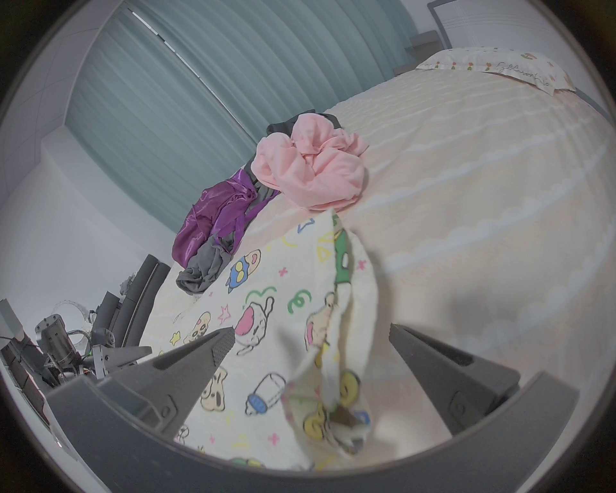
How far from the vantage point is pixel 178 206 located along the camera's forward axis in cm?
162.2

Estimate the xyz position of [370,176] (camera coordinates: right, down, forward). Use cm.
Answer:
(8.6, -9.7, 21.0)

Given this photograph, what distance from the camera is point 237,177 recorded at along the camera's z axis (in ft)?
1.178

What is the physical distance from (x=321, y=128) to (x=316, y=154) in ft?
0.132

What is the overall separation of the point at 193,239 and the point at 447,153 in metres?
0.447

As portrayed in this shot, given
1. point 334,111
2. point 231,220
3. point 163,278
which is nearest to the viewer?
point 231,220

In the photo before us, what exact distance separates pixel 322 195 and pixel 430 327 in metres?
0.160

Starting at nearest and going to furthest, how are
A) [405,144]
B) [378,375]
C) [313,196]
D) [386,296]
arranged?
1. [378,375]
2. [386,296]
3. [313,196]
4. [405,144]

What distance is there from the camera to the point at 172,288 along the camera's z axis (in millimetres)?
470

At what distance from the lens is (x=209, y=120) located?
1.025 metres

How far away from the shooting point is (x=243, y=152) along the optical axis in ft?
4.165

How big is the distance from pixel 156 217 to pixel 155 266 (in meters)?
0.648

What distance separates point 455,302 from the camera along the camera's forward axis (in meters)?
0.084

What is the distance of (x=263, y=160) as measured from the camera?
0.761ft

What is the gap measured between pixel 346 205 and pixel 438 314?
0.151 meters

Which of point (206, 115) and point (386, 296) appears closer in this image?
point (386, 296)

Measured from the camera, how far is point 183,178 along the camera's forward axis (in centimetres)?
137.5

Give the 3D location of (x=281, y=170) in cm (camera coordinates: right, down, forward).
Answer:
(-3.1, -9.1, 18.5)

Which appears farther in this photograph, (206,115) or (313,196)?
(206,115)

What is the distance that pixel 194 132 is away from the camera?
42.36 inches

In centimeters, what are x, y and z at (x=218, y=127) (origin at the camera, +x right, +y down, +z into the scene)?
(-73.7, -98.1, 108.1)

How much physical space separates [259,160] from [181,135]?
62.13 inches

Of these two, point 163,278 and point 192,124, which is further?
point 163,278
